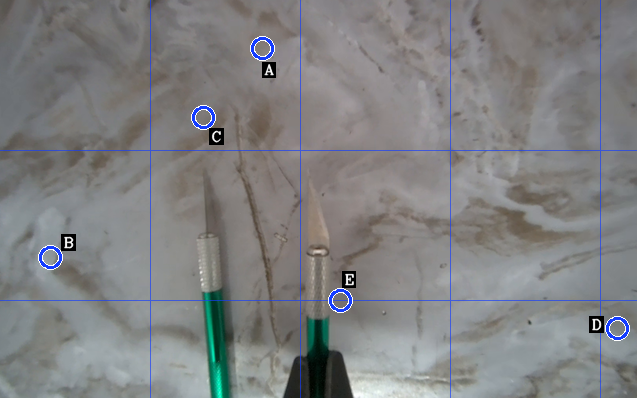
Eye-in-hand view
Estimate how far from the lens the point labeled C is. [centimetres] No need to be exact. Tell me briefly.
11 centimetres.

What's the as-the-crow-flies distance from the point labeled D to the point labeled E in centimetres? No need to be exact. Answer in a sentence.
I get 11 centimetres.

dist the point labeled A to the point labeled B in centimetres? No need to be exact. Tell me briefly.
Roughly 12 centimetres in a straight line.

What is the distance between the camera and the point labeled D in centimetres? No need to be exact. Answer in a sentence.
Its depth is about 10 centimetres.

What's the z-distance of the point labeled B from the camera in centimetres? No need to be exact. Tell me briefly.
11 centimetres from the camera.

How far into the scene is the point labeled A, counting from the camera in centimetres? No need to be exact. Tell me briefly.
About 10 centimetres from the camera.

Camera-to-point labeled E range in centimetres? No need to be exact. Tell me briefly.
Roughly 11 centimetres.

